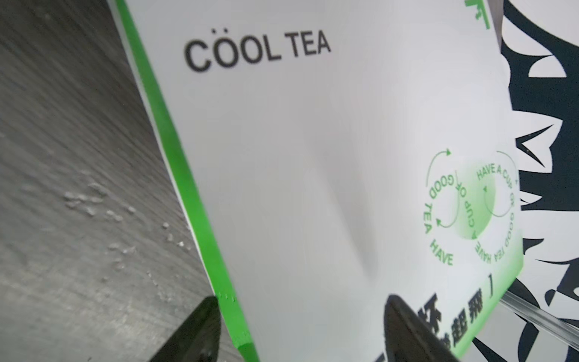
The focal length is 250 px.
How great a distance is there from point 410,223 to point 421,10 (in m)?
0.100

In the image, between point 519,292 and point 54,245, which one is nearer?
point 54,245

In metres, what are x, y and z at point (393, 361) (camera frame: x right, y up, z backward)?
(0.036, -0.058, -0.088)

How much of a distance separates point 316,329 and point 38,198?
0.378 feet

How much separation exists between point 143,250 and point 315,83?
113 millimetres

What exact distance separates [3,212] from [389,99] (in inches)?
6.22

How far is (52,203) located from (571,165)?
22.76 inches

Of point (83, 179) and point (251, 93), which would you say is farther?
point (83, 179)

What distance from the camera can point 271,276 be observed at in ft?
0.272

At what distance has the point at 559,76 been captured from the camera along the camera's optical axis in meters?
0.292

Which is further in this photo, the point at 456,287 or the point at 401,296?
the point at 456,287

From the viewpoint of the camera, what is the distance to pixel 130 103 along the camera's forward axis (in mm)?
108

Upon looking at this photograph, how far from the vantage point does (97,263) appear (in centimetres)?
12.0

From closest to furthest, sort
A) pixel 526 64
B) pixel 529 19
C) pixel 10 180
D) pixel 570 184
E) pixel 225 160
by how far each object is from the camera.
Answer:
pixel 225 160 → pixel 10 180 → pixel 529 19 → pixel 526 64 → pixel 570 184

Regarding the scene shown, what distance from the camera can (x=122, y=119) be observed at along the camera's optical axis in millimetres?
108

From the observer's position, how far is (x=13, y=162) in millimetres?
94

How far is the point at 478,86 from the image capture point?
146 mm

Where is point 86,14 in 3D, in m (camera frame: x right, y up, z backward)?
(-0.074, 0.057, -0.091)

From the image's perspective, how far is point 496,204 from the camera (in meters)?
0.158

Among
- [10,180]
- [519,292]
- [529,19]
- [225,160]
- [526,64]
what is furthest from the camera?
[519,292]

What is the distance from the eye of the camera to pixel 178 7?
0.220 ft

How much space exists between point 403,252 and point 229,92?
98mm

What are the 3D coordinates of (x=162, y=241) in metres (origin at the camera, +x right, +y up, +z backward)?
(-0.066, -0.029, -0.135)
